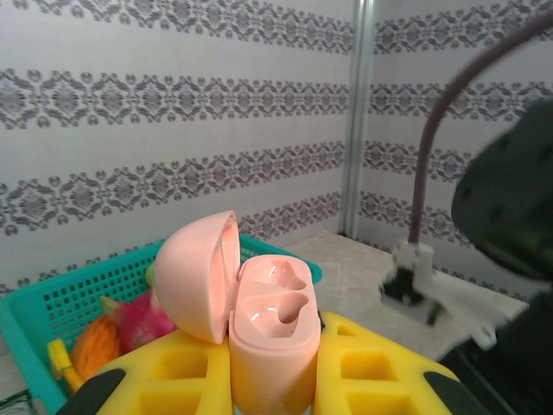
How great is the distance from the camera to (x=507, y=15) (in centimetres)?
59.8

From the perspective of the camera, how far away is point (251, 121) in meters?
0.66

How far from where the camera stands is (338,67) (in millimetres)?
794

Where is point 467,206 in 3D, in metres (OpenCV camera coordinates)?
(0.092, -0.002, 0.157)

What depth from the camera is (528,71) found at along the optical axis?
595mm

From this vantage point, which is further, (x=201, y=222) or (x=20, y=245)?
(x=20, y=245)

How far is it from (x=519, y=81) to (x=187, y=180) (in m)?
0.62

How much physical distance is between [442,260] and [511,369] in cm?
66.8

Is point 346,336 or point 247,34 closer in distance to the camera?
point 346,336

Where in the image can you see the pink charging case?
[270, 333]

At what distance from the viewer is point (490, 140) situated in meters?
0.66

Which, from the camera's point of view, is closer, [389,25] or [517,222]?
[517,222]

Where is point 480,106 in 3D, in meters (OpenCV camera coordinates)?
(0.412, -0.203, 0.660)

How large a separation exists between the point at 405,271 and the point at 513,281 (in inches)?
24.06

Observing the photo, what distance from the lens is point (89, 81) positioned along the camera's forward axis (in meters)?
0.46

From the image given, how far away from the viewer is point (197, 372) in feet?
0.23

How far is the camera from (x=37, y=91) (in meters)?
0.42

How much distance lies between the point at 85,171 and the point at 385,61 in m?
0.68
